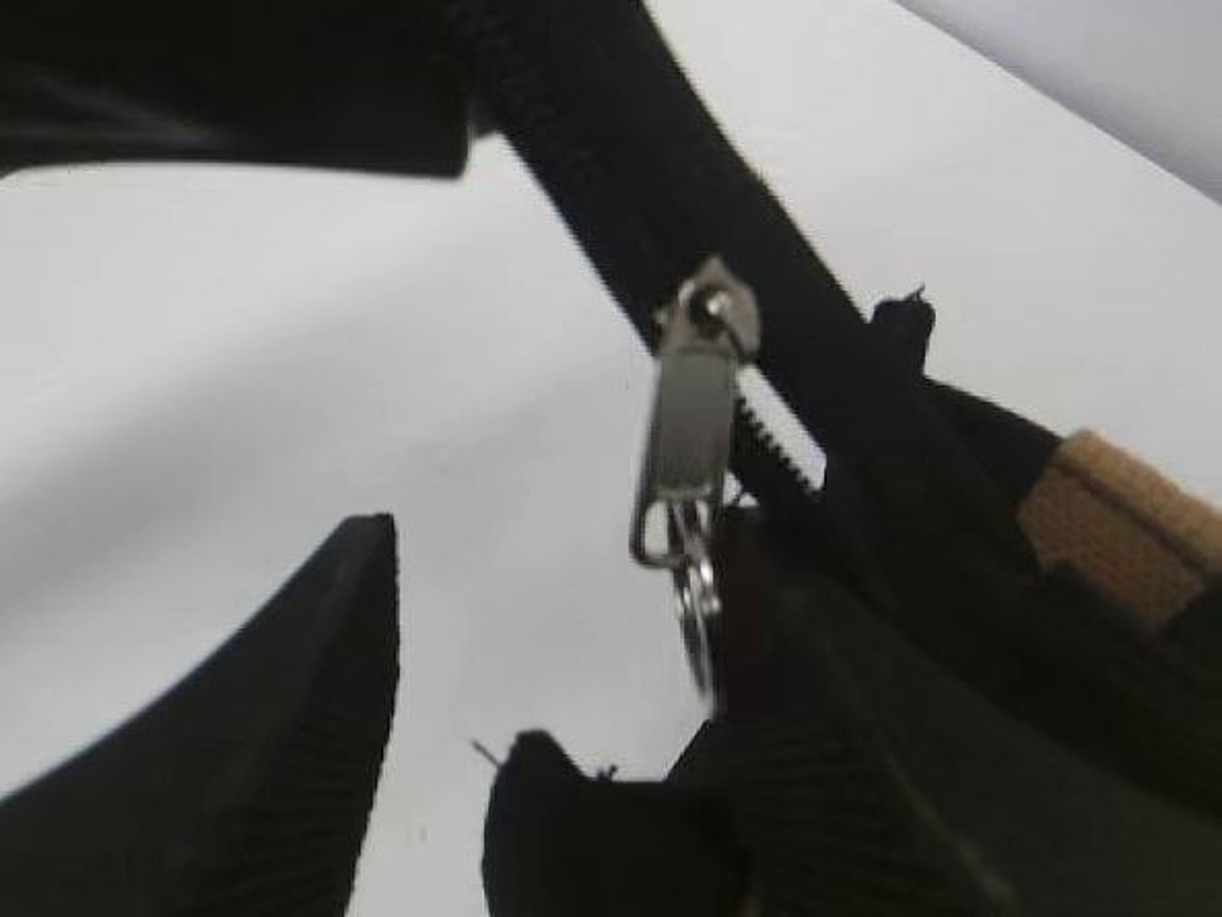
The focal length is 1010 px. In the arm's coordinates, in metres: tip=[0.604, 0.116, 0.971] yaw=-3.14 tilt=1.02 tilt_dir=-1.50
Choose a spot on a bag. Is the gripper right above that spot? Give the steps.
Bag: at (955, 650)
Where the gripper would land: (625, 876)
Error right in the image ≈ 0.052 m
Error up in the image ≈ 0.000 m
Image right, in the arm's axes = (cos(yaw), sin(yaw)) = (cos(-3.14), sin(-3.14)) = (-1.000, -0.002)
Image up, in the arm's axes = (-sin(yaw), cos(yaw)) = (0.002, -1.000)
Move = error right × image right + error up × image up = 0.052 × (-1.000, -0.002) + 0.000 × (0.002, -1.000) = (-0.052, 0.000) m
New position = tip + move = (0.604, 0.116) + (-0.052, 0.000) = (0.552, 0.116) m
Distance to move = √((-0.052)² + 0.000²) = 0.052 m
Lined up (within 0.02 m)? 0.052 ≥ 0.02, so no
